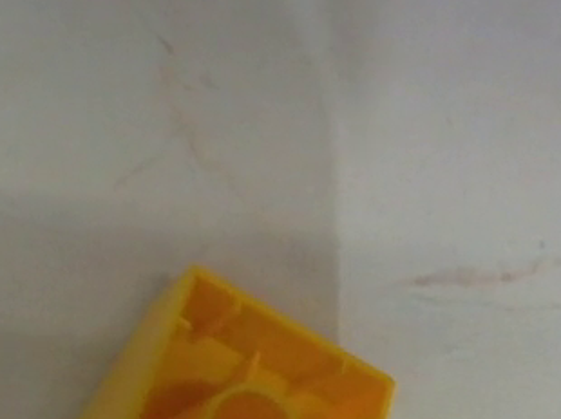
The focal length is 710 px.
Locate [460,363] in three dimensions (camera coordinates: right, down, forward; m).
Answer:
(0.026, 0.022, 0.103)

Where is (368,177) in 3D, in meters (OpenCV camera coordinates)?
(0.011, -0.004, 0.094)

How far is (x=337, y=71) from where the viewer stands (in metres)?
0.09

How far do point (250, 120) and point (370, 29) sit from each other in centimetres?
1.8

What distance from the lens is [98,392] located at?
0.09 metres

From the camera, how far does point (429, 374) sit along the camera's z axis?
0.338ft

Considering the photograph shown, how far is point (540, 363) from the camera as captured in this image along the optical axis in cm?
10.5

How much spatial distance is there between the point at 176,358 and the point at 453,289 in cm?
4.0

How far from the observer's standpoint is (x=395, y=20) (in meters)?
0.09

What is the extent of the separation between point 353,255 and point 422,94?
22 mm

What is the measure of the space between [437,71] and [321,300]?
0.03 meters

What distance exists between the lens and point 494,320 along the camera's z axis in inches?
4.01

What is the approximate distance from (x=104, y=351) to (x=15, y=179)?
0.03 metres

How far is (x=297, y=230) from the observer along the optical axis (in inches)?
3.73

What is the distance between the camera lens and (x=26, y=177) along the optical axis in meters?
0.09

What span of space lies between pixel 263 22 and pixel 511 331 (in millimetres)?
54

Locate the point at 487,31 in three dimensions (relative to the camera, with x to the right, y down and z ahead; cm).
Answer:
(2.5, -2.1, 9.2)

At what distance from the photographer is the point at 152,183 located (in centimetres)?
9.1
